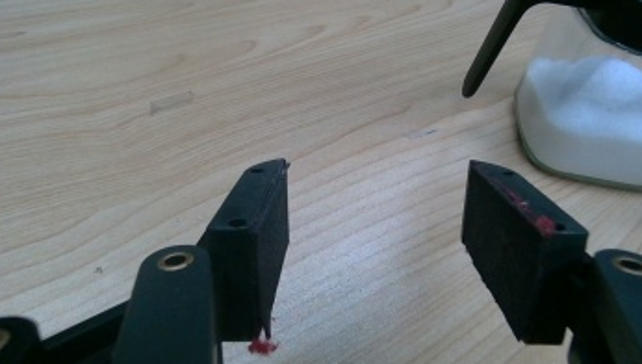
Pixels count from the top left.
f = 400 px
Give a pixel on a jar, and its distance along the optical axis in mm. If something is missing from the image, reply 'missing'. (605, 123), 163 millimeters
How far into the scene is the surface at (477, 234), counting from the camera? About 95 millimeters from the camera.
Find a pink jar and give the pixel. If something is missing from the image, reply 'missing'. missing
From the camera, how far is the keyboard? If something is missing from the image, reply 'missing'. missing
